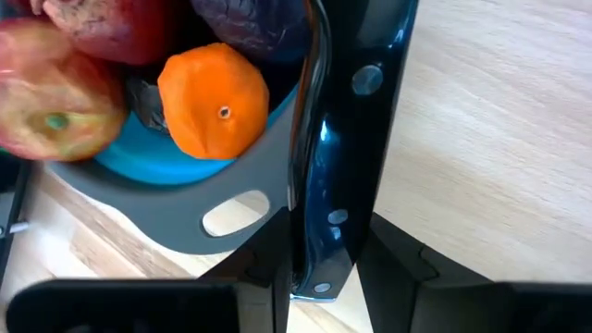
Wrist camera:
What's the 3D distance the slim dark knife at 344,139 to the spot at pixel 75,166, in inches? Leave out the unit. 5.9
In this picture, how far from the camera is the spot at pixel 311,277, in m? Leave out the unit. 0.098
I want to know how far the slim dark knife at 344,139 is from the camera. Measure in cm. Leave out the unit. 7.1
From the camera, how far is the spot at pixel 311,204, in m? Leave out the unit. 0.081
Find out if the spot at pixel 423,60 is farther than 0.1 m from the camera yep
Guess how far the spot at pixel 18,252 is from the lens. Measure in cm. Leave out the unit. 38.7
